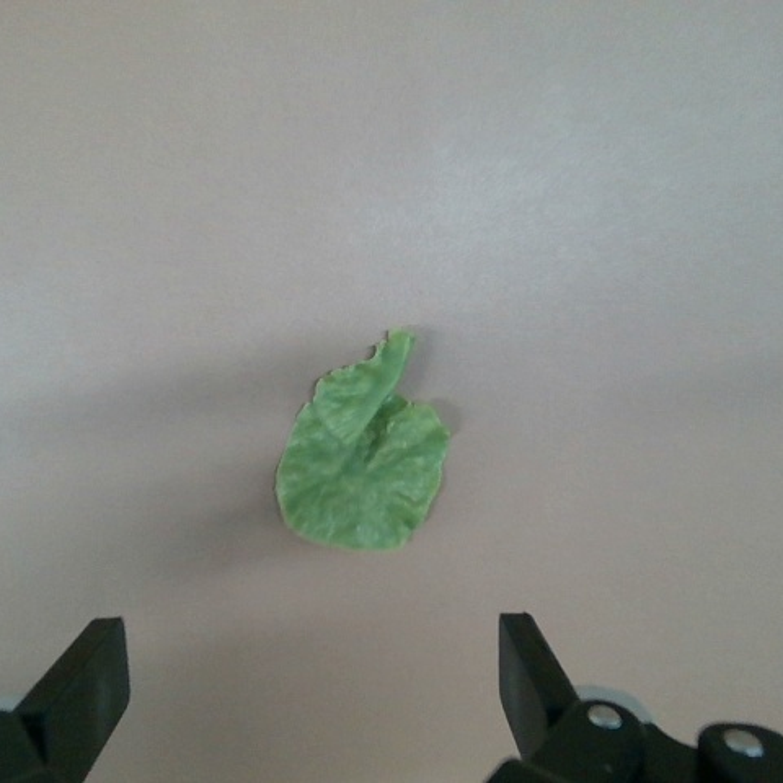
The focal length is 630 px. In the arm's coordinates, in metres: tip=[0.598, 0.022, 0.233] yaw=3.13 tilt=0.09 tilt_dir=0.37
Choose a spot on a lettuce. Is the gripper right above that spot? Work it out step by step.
Lettuce: pixel (366, 462)
Spot straight below the gripper: (368, 433)
Error right in the image ~ -0.002 m
Error up in the image ~ -0.019 m
Image right, in the arm's axes = (cos(yaw), sin(yaw)) = (cos(3.13), sin(3.13)) = (-1.000, 0.012)
Image up, in the arm's axes = (-sin(yaw), cos(yaw)) = (-0.012, -1.000)
Move = error right * image right + error up * image up = -0.002 * (-1.000, 0.012) + (-0.019) * (-0.012, -1.000) = (0.002, 0.019) m
New position = tip + move = (0.598, 0.022) + (0.002, 0.019) = (0.600, 0.041) m
Distance to move = sqrt(0.002**2 + 0.019**2) = 0.019 m
Lined up (within 0.02 m)? 0.019 < 0.02, so yes
